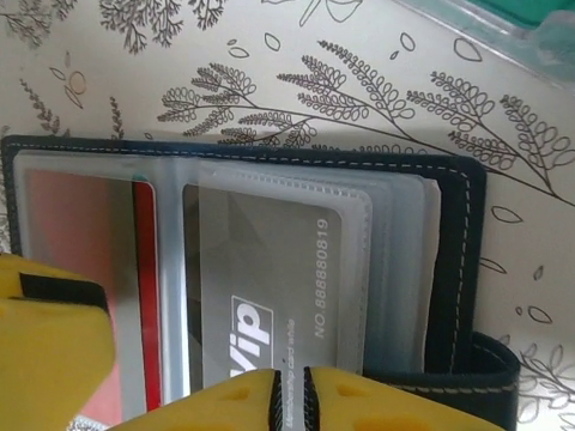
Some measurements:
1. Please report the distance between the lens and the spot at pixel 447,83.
10.3 cm
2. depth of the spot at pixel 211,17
12.6 cm
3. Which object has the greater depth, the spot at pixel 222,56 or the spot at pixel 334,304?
the spot at pixel 222,56
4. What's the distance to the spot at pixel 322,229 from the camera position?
10.1 cm
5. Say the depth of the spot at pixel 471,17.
9.8 cm
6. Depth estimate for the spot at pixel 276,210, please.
10.9 cm
